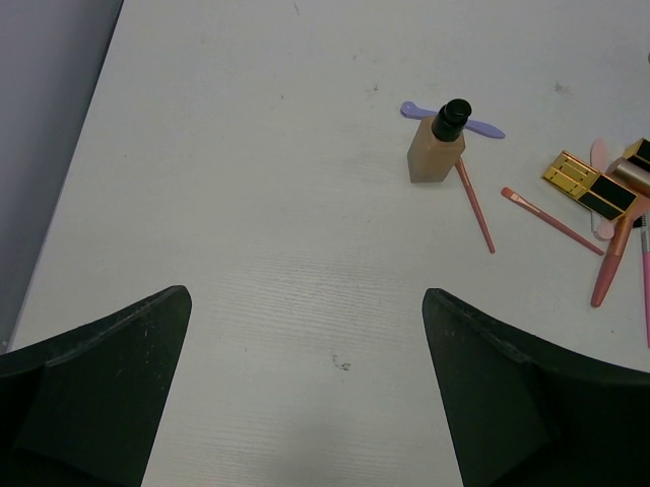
### How long is the dark cap @ 450,121 physically (millimeters)? Answer in JSON.
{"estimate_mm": 32}

### Would the tan bottle @ 437,149 make it through a 70 mm-wide passage? Answer in JSON.
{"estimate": true}

### the dark cap @ 450,121 how wide
(in millimeters) Answer in JSON.
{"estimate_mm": 21}

### How much distance separates the camera from the tan bottle @ 437,149 (millimeters)? Answer in JSON.
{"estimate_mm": 313}

### Find the real distance, not the image one, between the tan bottle @ 437,149 and the dark cap @ 450,121. (in millimeters) Answer in JSON.
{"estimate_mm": 29}

